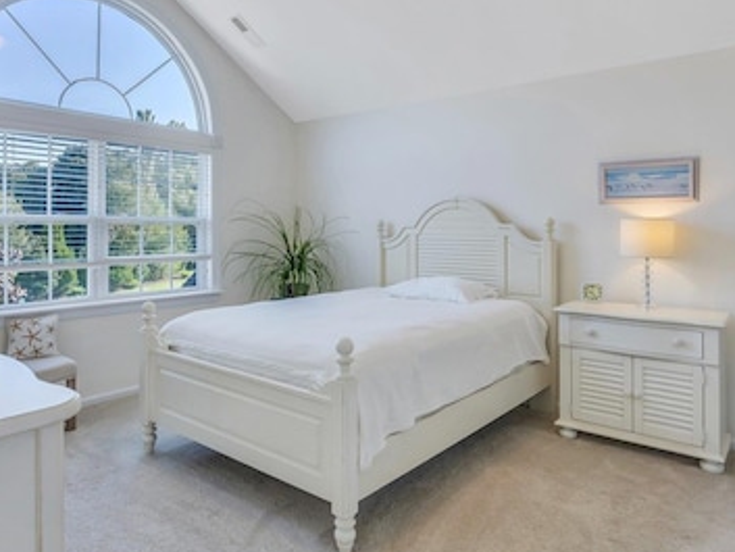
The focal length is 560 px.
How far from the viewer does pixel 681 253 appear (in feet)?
11.2

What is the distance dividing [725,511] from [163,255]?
397 centimetres

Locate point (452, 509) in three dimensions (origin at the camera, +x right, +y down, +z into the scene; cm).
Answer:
(38, 103, 263)

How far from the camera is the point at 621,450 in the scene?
3266 mm

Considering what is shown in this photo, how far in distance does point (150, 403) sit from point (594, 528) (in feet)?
7.51

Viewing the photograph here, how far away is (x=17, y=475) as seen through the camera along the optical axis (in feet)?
2.83

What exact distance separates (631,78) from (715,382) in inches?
73.9

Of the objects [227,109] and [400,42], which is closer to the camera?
[400,42]

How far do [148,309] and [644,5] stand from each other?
10.8 feet

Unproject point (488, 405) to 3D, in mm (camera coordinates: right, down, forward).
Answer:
(666, 696, 3172)

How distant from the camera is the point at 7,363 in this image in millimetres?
1153

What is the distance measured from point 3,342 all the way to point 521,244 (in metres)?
3.52

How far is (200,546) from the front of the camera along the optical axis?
7.61 feet

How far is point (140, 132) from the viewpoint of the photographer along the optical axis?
4.20 meters

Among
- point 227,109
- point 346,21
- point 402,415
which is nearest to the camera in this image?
point 402,415

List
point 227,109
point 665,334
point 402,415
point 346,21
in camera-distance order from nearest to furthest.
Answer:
point 402,415, point 665,334, point 346,21, point 227,109

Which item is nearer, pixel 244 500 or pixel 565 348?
pixel 244 500

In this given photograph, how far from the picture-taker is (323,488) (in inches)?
92.3

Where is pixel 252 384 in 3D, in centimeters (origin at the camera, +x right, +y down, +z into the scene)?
(-52, 48, 261)

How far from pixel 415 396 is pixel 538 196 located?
2006 mm

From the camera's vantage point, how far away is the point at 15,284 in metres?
3.74

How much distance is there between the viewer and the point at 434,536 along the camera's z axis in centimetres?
240

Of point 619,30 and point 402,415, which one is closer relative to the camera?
point 402,415
